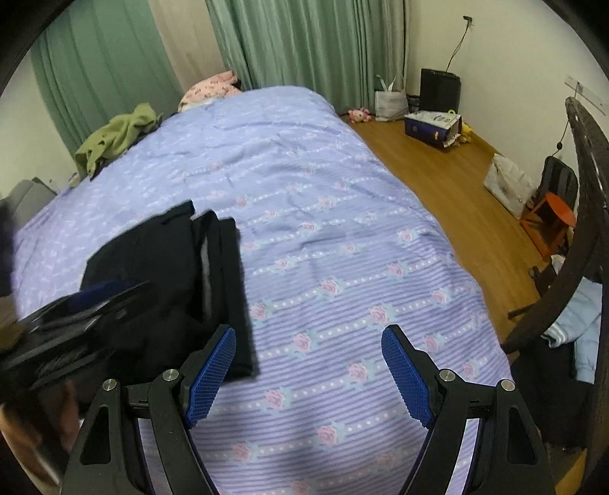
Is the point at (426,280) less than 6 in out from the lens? no
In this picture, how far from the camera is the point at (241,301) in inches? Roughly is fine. 10
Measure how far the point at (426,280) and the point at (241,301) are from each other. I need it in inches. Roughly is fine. 9
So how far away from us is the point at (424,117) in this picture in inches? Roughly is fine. 52
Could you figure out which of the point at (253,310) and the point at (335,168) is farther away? point at (335,168)
